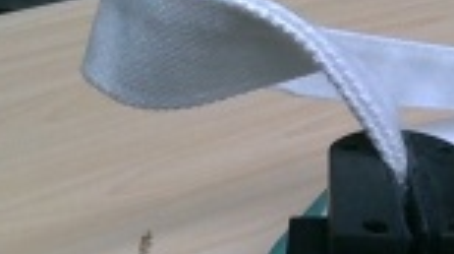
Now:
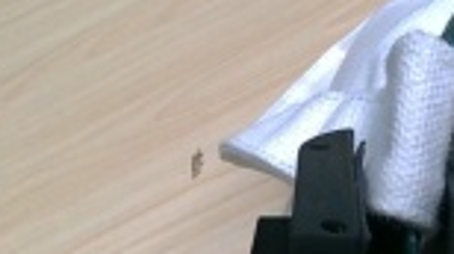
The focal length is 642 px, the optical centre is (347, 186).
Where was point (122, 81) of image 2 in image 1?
[81, 150]
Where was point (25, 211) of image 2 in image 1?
out of view
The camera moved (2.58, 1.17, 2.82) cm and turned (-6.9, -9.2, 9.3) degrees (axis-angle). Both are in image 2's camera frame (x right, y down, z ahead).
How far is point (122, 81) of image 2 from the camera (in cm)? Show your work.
In image 1: (81, 150)
Lens distortion: small
Without the rotation = (81, 150) rotated by (6.9, 9.2, -9.3) degrees = (185, 109)
Shift in x = 185 - 122 = 63 px
Pixels from centre = 185 - 347 = -162 px
Depth = (focal length * move right - pixels from centre * move ahead) / shift = (642 * 2.58 - (-162) * 2.82) / 63 = (1656.36 - (-456.84)) / 63 = 2113.2 / 63 = 33.5 cm
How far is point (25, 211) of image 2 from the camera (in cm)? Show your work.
In image 1: out of view, so can't triangulate
Depth by eye: about 30.6 cm
